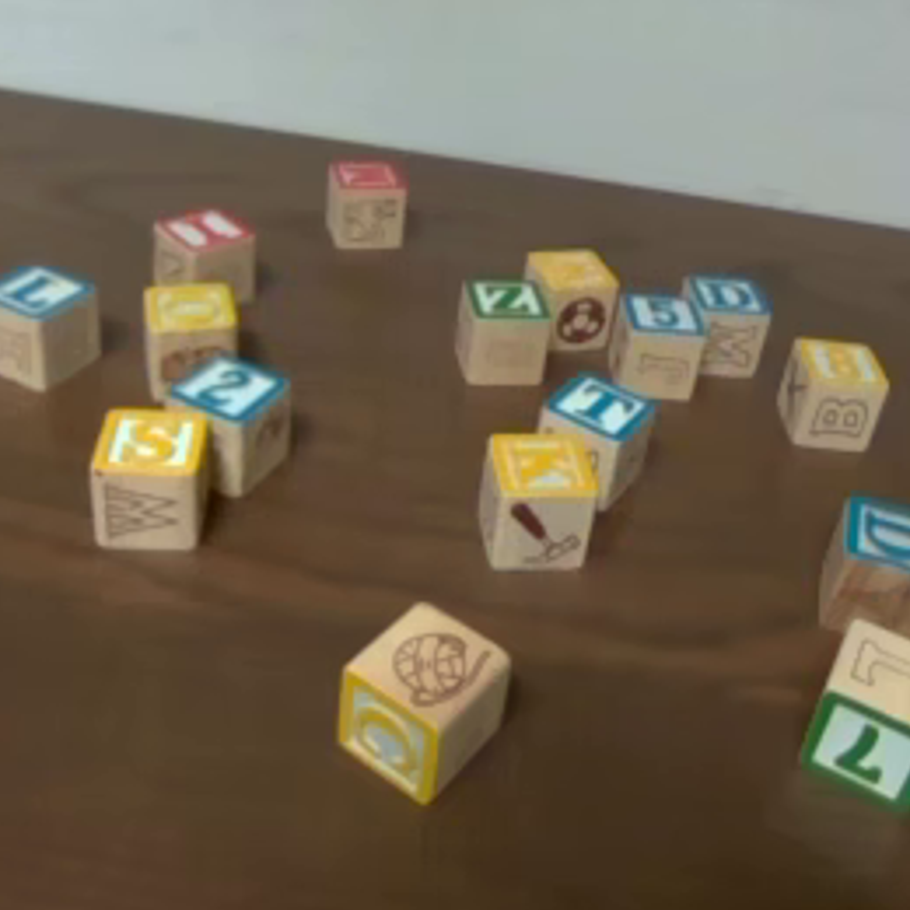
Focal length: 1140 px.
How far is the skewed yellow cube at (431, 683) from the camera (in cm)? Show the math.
True span ≈ 4.0 cm
Endpoints: (372, 765), (469, 632)
Span in the image = √((469 - 372)² + (765 - 632)²) = 165 px
Distance = focal length · true span / span in the image = 1140 · 4.0 / 165 = 27.6 cm
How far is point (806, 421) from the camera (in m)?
0.42
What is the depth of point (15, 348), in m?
0.39
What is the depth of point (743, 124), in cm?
60.3
